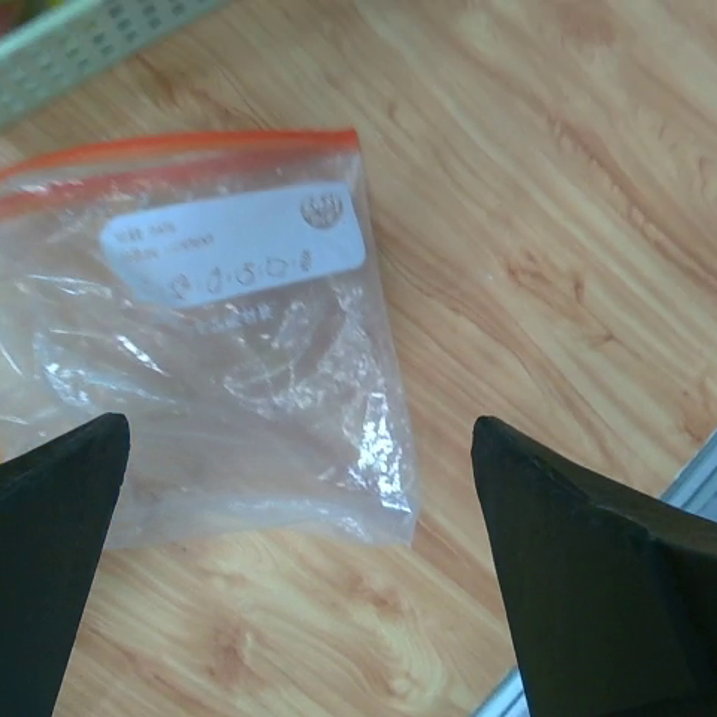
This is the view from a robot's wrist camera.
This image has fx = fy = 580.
How far does the white label sit to either side of the jaws (m)? Format: JSON Positive means right.

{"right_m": -0.06}

Robot, is the bag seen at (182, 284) under 0.073 metres from your finger tips? Format: JSON

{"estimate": false}

How far forward until the jaws are level with the white label (m)? Format: JSON

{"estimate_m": 0.15}

